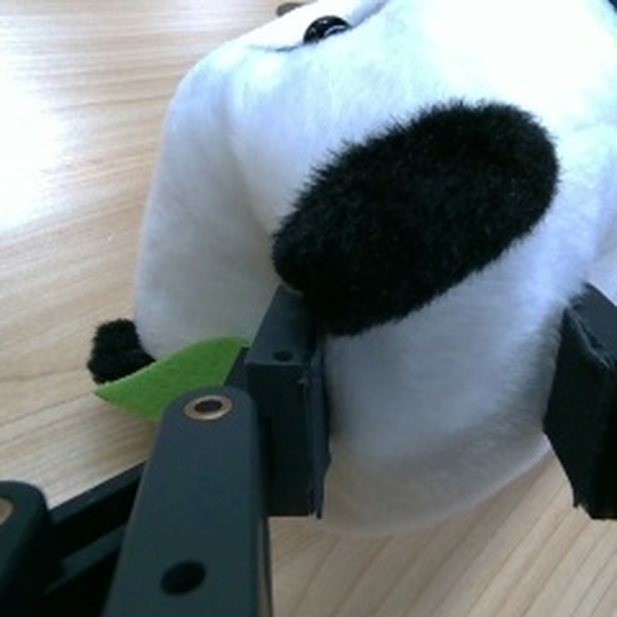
(1) Scanning the photo from the right edge inward, does the black ear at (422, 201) show up earlier than the green felt leaf?
Solution: yes
(2) Someone behind the camera is looking at the black ear. Which way should they turn their head to see the green felt leaf, left or right?
Solution: left
(3) If a photographer sorted just the green felt leaf and the plush panda into near and far layers, would the plush panda go in the background or the foreground?
Solution: the foreground
(4) Assuming the green felt leaf and the plush panda were identical in real size, which would cover fewer pixels, the plush panda or the green felt leaf?
Solution: the green felt leaf
(5) Does a band rising from the image's bottom edge touch the plush panda before it touches the green felt leaf?
Solution: no
(6) Scanning this image left to right, as in English, would you reach the plush panda before or after the centre?
Solution: after
